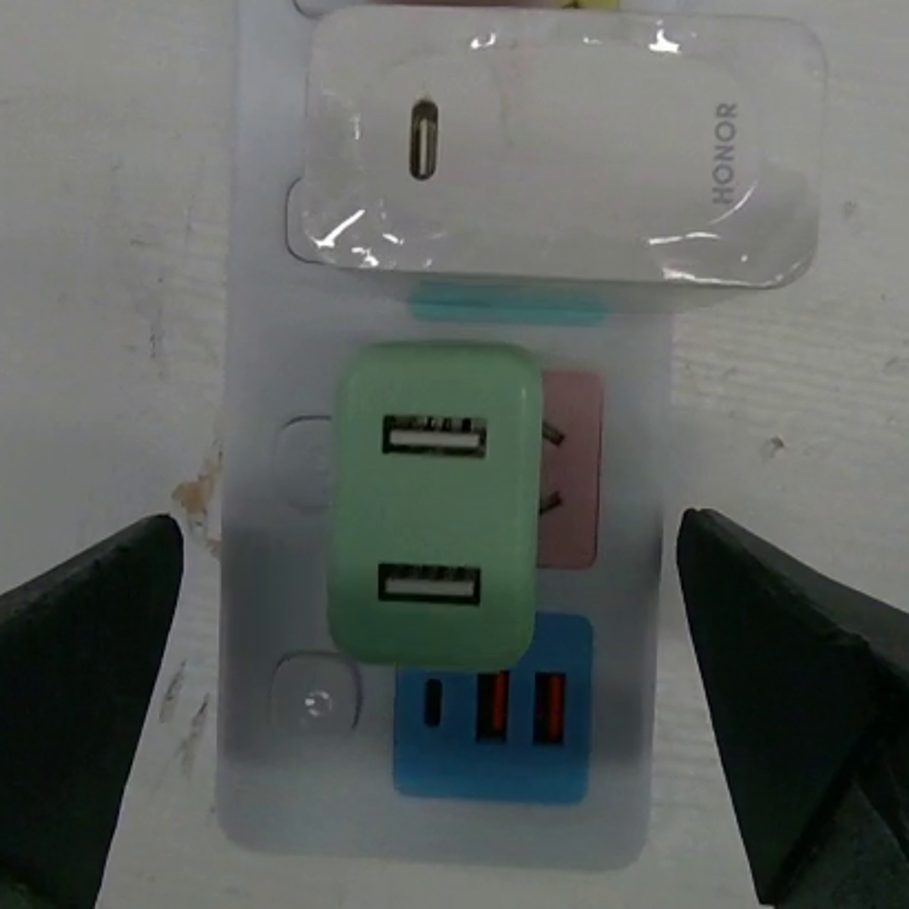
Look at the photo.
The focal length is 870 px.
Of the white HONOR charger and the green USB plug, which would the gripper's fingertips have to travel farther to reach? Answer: white HONOR charger
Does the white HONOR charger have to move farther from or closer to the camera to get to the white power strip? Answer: farther
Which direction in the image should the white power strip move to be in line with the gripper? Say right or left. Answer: right
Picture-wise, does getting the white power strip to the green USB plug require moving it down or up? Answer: down
